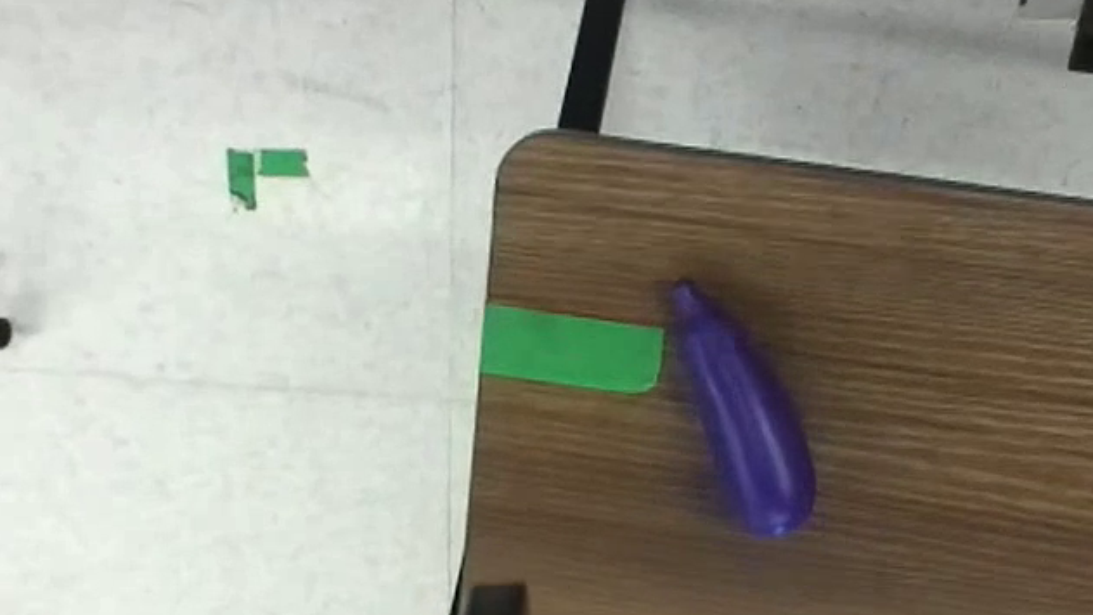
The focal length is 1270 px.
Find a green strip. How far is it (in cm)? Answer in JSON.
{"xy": [574, 347], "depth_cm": 43.0}
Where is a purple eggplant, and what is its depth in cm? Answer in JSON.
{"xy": [747, 411], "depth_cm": 40.1}
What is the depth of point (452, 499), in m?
1.213
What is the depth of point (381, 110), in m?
1.077
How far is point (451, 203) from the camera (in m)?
1.106
